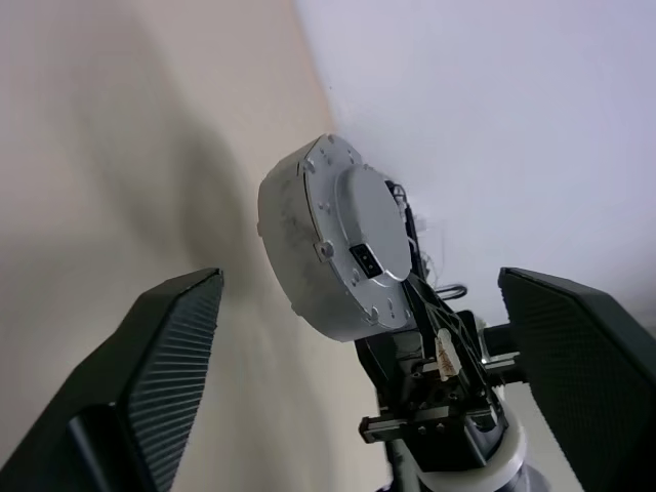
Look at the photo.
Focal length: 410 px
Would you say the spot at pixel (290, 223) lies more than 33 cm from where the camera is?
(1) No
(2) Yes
(1)
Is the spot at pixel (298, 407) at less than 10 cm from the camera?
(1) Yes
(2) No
(2)
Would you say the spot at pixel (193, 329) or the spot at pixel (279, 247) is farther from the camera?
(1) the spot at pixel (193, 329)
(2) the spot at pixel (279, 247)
(2)
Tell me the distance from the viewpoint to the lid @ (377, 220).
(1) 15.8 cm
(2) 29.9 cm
(1)
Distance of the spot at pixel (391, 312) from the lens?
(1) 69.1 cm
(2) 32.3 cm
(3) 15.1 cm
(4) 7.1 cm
(3)
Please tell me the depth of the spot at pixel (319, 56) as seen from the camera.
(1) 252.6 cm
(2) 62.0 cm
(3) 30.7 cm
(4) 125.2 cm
(2)
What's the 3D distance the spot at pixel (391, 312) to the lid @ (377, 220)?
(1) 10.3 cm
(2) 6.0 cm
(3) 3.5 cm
(3)
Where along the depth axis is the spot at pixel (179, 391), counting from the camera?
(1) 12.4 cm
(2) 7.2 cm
(2)
